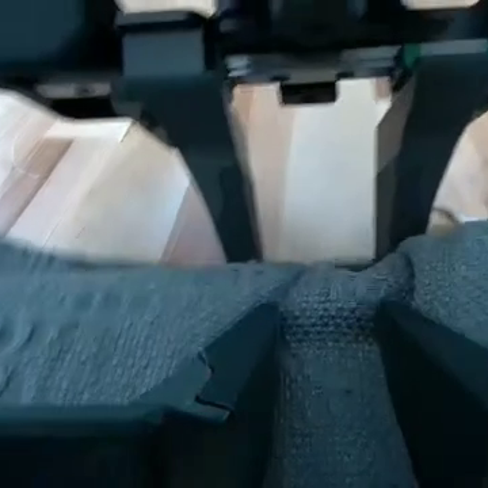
the cloth @ <7, 324> left/right of gripper - Left
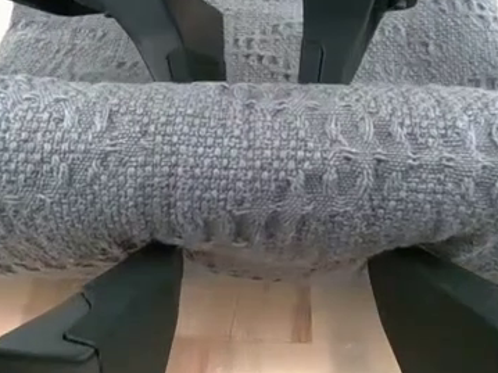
the cloth @ <20, 168> left/right of gripper - Left
